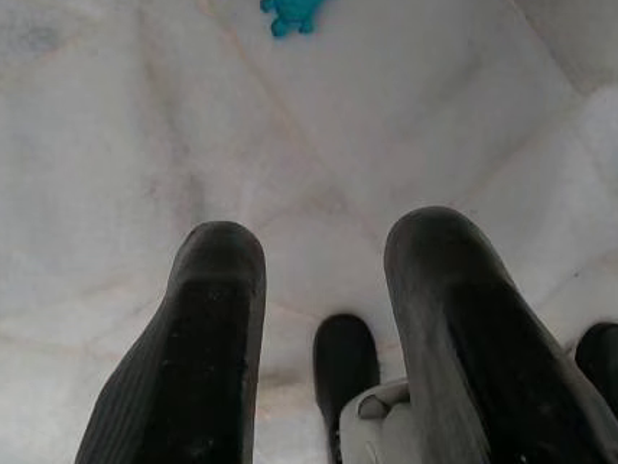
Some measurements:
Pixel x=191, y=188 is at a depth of 0.667 m.
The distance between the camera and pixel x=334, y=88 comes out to 0.673 m.
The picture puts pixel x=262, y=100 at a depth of 0.671 m.
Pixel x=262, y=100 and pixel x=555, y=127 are 0.336 m apart.
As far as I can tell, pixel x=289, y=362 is 0.658 m from the camera.
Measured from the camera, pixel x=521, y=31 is 0.684 m away.
